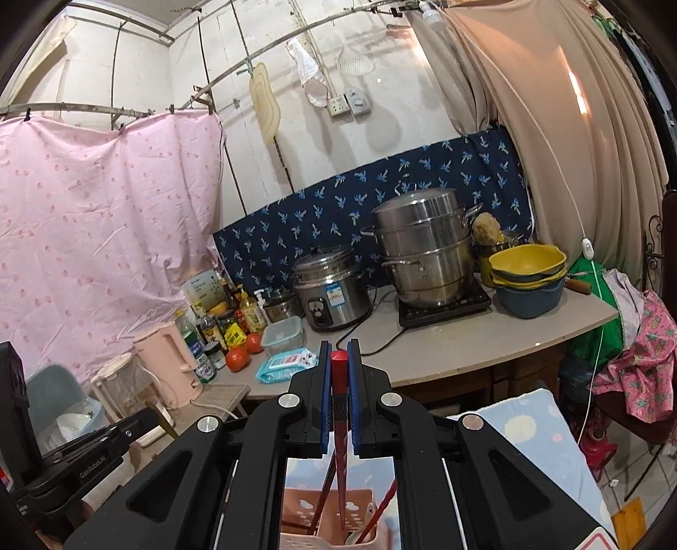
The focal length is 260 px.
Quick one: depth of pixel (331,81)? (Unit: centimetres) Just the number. 96.7
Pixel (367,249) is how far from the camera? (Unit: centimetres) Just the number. 109.4
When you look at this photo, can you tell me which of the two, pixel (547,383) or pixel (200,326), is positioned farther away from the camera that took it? pixel (200,326)
